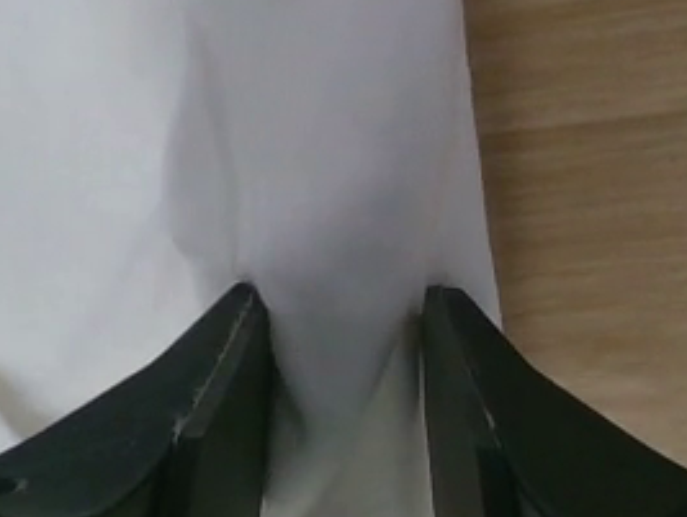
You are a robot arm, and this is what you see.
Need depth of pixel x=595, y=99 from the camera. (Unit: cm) The distance between the camera and pixel x=595, y=99 comes out to 13.8 centimeters.
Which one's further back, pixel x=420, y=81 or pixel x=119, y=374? Between pixel x=119, y=374 and pixel x=420, y=81, the one that lies farther from the camera is pixel x=119, y=374.
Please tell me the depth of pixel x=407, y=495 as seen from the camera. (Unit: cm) Relative to the camera, pixel x=407, y=495 sits at a depth of 14.7 centimeters.
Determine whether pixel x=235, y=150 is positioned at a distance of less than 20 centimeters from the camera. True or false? true
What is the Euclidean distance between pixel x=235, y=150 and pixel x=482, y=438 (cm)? The direct distance between pixel x=235, y=150 and pixel x=482, y=438 works out to 6.6 centimeters.
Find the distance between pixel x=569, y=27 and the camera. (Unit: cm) As far as I can tell, pixel x=569, y=27 is 13.6 centimeters from the camera.
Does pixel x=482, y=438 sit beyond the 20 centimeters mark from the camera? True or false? false
